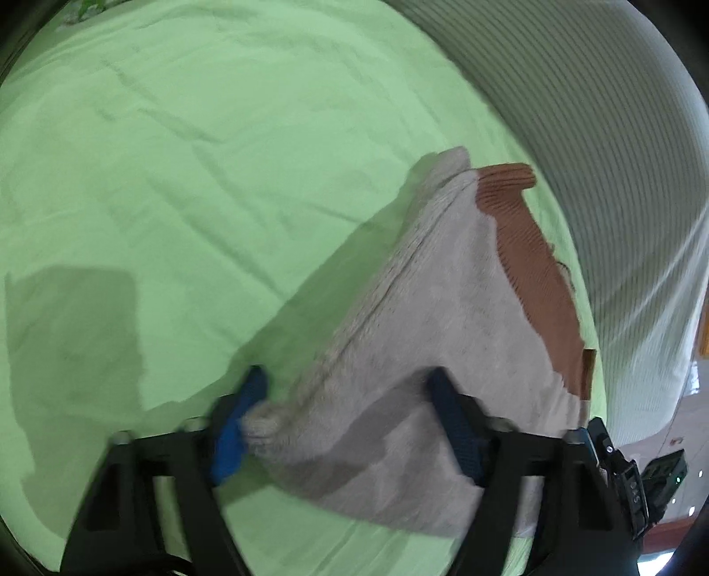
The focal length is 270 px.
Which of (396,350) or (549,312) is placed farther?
(549,312)

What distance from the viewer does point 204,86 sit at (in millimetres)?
91

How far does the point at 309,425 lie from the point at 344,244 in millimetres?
78

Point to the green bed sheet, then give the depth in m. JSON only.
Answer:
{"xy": [177, 177], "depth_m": 0.087}

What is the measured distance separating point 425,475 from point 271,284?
12.5 centimetres

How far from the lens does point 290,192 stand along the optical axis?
4.39 inches

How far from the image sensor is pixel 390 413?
0.380 ft

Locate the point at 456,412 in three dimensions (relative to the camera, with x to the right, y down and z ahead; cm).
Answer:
(3.7, 4.0, 8.5)

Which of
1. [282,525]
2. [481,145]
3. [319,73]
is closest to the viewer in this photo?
[282,525]

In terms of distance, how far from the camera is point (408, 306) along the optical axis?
116mm

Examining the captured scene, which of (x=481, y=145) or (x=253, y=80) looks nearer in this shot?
(x=253, y=80)

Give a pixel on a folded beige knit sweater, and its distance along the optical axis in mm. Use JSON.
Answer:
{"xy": [443, 310], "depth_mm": 133}

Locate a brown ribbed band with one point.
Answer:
(532, 248)

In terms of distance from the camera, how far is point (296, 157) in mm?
114

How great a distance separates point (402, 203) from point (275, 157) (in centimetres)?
7.2

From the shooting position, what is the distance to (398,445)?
0.382ft

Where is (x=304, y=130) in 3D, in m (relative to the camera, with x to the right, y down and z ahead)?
(-0.023, -0.084, 0.117)

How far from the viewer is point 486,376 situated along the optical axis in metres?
0.153

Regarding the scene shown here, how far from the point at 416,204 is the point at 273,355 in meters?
0.106

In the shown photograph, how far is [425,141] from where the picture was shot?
0.521ft
